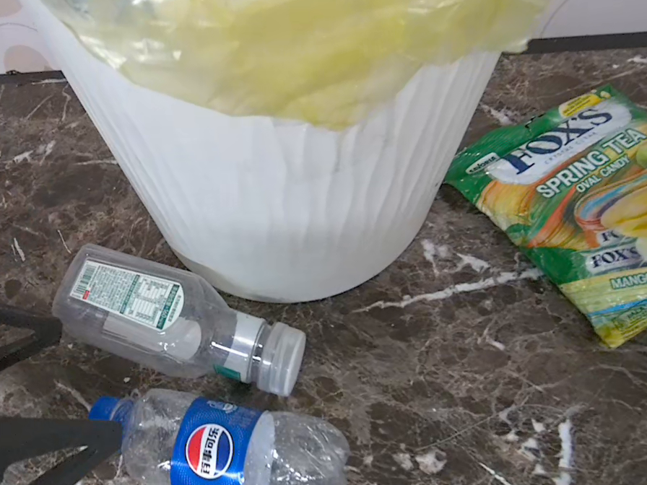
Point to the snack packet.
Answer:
(622, 213)

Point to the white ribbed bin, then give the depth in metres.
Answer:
(292, 198), 0.235 metres

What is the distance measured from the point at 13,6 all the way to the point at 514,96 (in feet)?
1.54

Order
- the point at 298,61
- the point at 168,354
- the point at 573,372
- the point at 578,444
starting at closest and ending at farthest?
the point at 298,61 < the point at 168,354 < the point at 578,444 < the point at 573,372

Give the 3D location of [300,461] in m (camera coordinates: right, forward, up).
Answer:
(-0.013, 0.242, -0.104)

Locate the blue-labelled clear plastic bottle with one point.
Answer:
(224, 460)

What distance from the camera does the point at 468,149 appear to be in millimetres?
402

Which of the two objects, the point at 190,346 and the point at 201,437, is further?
the point at 190,346

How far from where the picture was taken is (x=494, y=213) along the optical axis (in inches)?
14.58

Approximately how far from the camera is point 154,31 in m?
0.13

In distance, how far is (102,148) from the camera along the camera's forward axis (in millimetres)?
422

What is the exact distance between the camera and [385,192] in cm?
26.1

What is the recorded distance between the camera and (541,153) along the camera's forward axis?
383mm

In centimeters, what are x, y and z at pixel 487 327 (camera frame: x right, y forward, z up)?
(9.9, 34.4, -5.3)

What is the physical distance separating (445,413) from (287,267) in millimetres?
126

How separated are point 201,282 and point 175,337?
3.7 centimetres

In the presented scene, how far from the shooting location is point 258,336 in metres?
0.29

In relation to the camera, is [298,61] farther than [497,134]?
No

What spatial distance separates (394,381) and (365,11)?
22.6 cm

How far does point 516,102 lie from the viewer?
43.8cm
